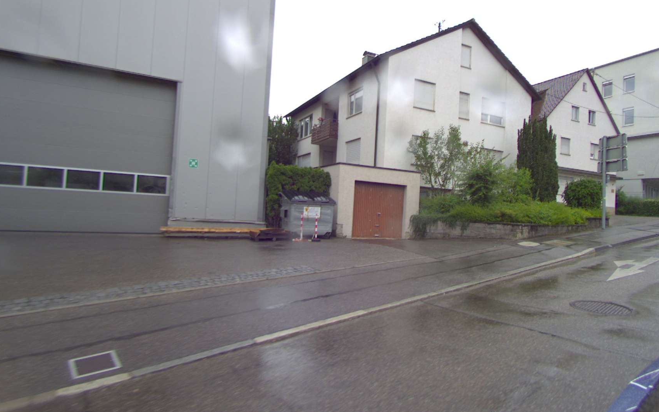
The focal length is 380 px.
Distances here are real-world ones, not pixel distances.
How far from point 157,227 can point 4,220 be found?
408 cm

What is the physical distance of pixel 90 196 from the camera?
1224 cm

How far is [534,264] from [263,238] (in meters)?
7.85

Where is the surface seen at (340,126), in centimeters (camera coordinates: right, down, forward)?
(67, -459, 2277)

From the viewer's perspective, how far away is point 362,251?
9.88 metres

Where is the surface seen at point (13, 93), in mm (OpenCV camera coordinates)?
(-9341, -3205, 11406)

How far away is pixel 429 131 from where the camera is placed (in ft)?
63.0

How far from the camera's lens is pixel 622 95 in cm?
4004

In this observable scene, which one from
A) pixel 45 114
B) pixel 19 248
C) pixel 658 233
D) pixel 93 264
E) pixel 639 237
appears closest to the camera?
pixel 93 264

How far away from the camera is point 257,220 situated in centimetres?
1400

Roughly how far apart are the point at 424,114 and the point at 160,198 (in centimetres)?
1273

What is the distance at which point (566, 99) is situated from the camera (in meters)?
30.5

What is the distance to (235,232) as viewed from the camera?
13.1 m

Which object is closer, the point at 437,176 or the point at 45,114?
the point at 45,114

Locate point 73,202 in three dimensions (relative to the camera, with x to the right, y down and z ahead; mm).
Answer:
(-7960, -107, 12070)

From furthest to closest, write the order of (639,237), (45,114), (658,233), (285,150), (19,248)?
(285,150)
(658,233)
(639,237)
(45,114)
(19,248)

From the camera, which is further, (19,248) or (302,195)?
(302,195)

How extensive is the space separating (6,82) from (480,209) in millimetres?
15520

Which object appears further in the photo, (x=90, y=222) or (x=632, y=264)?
(x=90, y=222)

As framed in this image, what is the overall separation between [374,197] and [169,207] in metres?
7.48

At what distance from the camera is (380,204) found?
15.4 meters

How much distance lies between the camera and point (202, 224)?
13.1 m

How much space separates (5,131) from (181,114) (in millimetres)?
4881
